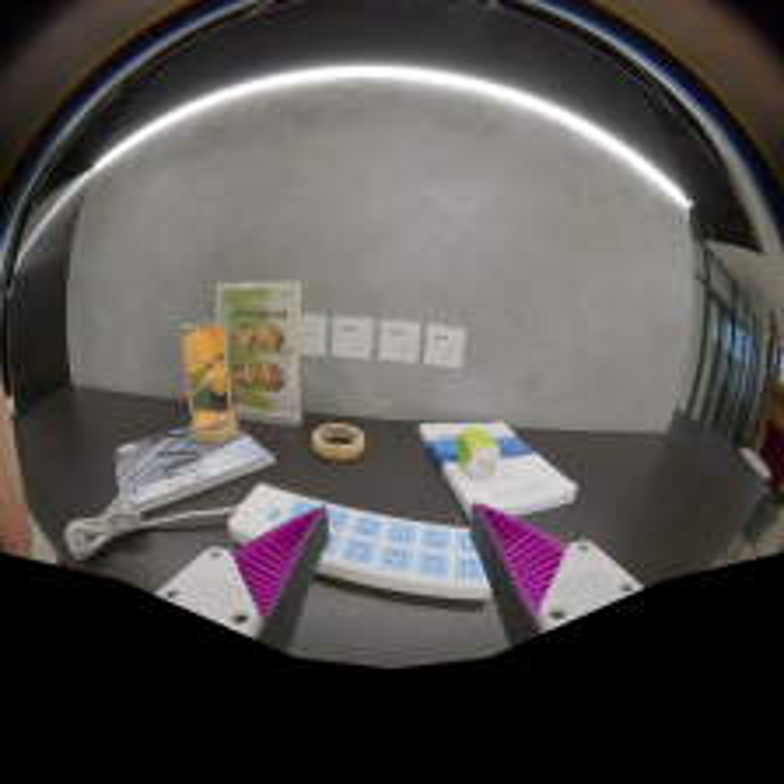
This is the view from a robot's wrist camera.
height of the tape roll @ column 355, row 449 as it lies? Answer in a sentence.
The tape roll @ column 355, row 449 stands 2.9 centimetres high.
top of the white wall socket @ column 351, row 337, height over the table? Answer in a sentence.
The top of the white wall socket @ column 351, row 337 is 23.1 centimetres above the table.
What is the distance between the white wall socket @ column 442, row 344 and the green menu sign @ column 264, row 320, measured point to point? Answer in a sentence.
The distance separating the white wall socket @ column 442, row 344 and the green menu sign @ column 264, row 320 is roughly 40.4 centimetres.
